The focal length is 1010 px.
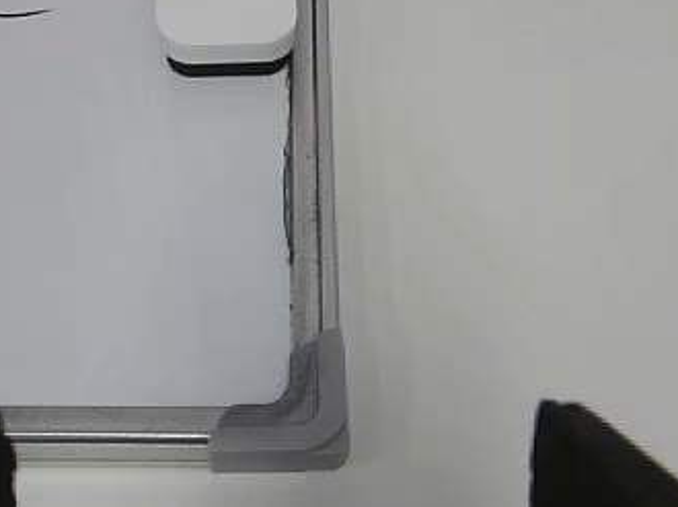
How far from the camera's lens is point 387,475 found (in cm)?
34.5

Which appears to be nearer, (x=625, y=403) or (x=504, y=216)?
(x=625, y=403)

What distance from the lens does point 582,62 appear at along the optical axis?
0.47 metres

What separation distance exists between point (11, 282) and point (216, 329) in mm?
81

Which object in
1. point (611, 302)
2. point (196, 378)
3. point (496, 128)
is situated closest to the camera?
point (196, 378)

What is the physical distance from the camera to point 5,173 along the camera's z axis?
40.6 cm

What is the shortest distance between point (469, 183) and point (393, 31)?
0.10m

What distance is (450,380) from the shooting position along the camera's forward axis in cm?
36.7

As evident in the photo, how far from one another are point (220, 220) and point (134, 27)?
0.392ft

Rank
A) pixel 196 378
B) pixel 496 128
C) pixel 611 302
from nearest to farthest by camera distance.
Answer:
pixel 196 378 → pixel 611 302 → pixel 496 128

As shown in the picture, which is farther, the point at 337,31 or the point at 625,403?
the point at 337,31

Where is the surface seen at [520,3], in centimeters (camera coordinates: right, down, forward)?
(8.6, -11.9, 48.7)

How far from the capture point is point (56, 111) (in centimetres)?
42.7

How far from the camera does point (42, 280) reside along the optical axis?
1.236ft

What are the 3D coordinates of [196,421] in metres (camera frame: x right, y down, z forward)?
(-0.048, 0.057, 0.339)

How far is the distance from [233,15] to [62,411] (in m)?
0.19

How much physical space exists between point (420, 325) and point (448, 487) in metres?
0.06

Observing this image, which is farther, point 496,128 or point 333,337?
point 496,128

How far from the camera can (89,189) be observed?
0.40m

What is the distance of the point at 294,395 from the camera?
0.35 meters

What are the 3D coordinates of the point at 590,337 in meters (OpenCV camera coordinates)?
(0.093, 0.031, 0.380)

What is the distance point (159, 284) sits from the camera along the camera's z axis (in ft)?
1.24

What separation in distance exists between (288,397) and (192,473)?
1.65 inches
